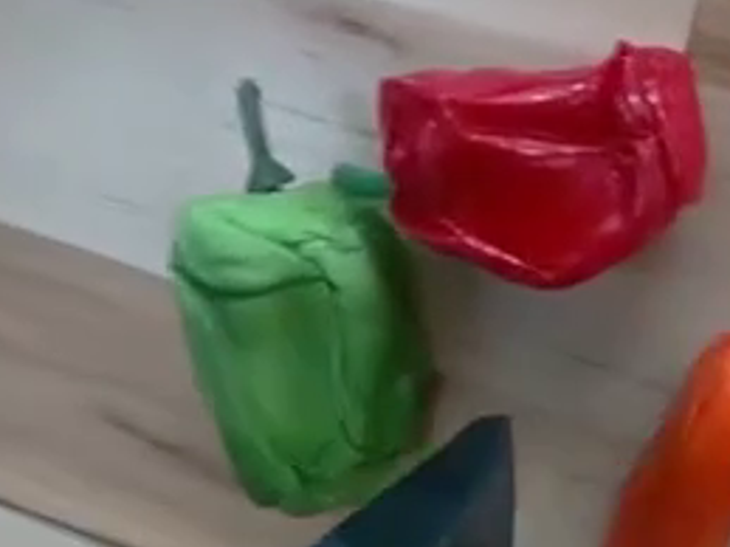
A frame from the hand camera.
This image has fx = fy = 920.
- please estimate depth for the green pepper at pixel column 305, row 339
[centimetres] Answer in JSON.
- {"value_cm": 10.6}
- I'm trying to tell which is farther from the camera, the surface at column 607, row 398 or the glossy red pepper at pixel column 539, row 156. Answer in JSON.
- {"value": "surface at column 607, row 398"}
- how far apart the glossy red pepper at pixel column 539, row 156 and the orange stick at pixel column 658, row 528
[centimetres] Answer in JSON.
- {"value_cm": 4.6}
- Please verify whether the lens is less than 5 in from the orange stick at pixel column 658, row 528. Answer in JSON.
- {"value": true}
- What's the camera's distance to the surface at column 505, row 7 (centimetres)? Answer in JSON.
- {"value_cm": 11.0}
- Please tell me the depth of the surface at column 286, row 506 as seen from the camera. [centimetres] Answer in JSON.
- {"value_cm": 11.1}
